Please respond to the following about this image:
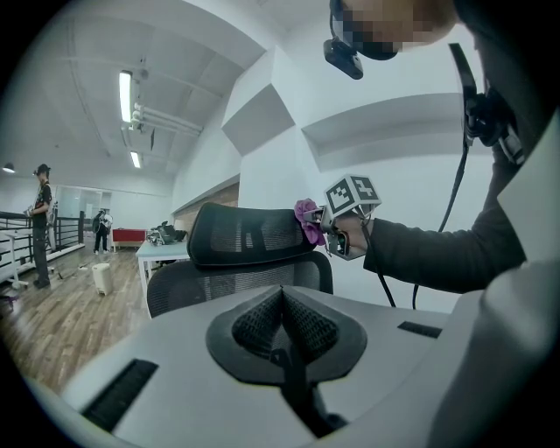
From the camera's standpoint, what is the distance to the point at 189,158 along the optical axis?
7.299 ft

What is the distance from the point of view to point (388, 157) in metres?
0.412

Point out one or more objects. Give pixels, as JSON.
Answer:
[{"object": "person", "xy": [39, 224]}]

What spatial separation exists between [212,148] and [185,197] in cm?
120.1

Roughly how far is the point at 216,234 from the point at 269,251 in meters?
0.153

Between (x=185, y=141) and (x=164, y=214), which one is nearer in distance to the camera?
(x=185, y=141)

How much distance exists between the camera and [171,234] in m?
1.606

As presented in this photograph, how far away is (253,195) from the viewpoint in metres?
0.649

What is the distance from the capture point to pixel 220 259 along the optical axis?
26.7 centimetres

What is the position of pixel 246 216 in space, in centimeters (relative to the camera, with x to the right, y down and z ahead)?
(-9.3, -1.6, 35.2)

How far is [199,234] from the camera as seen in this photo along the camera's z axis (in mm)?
232

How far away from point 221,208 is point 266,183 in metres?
0.328

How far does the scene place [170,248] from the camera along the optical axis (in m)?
1.354

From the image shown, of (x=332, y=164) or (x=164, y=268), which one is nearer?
(x=164, y=268)

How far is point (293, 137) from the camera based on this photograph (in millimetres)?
488

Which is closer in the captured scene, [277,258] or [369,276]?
[277,258]

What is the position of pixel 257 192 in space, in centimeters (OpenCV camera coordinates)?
(-11.1, -14.4, 62.6)

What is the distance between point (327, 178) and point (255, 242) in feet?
1.514
